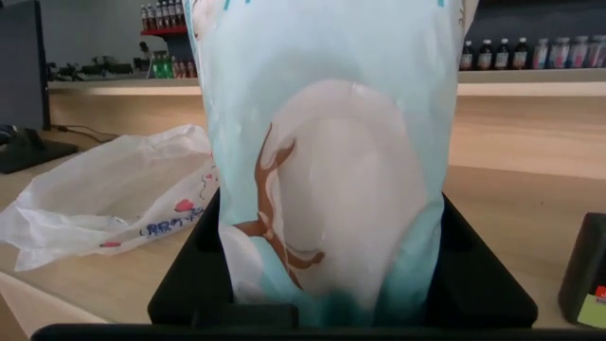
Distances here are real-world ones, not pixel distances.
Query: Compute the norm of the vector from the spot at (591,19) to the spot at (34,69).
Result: 224.4 centimeters.
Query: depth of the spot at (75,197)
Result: 46.1 centimeters.
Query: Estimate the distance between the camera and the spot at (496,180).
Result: 49.6 centimeters.
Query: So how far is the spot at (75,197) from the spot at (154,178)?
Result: 12.4 centimeters.
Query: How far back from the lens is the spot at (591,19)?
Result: 153.2 centimeters.
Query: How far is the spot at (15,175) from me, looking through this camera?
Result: 72.0 centimeters.
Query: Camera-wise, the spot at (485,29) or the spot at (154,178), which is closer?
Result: The spot at (154,178).
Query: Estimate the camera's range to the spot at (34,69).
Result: 69.1 centimeters.
